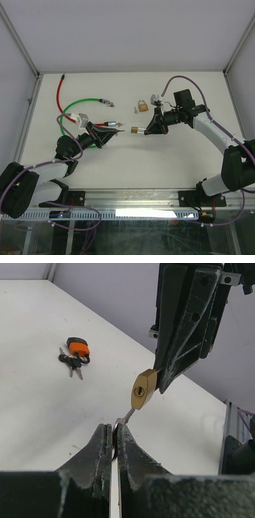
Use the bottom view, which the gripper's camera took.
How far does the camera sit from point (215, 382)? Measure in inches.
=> I'd say 31.2 in.
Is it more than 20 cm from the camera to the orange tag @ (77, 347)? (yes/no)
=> yes
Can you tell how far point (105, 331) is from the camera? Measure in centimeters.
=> That's 72.9 cm.
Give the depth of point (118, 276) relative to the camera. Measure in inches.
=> Looks like 30.5 in.
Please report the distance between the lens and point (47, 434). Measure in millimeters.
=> About 353 mm.
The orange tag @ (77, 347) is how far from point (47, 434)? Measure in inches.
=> Best guess: 9.8 in.
